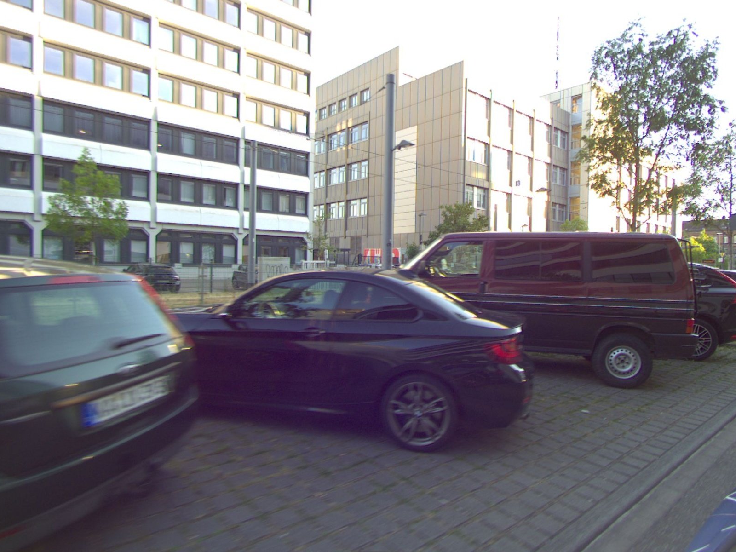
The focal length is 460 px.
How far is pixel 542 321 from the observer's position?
6.00 metres

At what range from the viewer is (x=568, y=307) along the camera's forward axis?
592 centimetres

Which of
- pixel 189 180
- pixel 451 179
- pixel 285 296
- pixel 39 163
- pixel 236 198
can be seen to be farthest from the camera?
pixel 451 179

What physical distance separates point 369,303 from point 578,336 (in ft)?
9.77

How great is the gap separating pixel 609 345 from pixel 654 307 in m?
0.70

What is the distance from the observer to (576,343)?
5998mm

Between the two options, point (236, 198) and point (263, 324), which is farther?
point (236, 198)

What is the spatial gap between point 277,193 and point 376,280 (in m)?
33.0

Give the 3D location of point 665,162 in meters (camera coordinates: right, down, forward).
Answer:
(6.77, -2.48, 10.28)

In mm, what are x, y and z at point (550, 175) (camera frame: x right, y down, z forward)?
(23034, -12128, 57034)

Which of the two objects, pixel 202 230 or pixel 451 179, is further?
pixel 451 179

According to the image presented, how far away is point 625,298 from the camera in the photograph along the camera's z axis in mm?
5781

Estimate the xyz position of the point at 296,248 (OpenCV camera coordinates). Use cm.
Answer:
(-582, -214, 3714)

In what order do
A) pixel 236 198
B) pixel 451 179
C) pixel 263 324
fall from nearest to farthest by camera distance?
pixel 263 324
pixel 236 198
pixel 451 179

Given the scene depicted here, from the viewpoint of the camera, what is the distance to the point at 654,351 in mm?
5995

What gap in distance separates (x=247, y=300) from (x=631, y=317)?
4.70 metres

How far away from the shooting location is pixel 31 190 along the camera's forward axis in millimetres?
25543

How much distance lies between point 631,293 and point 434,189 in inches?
1720

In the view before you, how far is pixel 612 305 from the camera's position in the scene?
579cm

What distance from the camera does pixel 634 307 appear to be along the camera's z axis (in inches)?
225

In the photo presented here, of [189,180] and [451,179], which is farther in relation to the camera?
[451,179]

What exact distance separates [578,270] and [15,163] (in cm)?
3290

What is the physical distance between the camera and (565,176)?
5979 cm
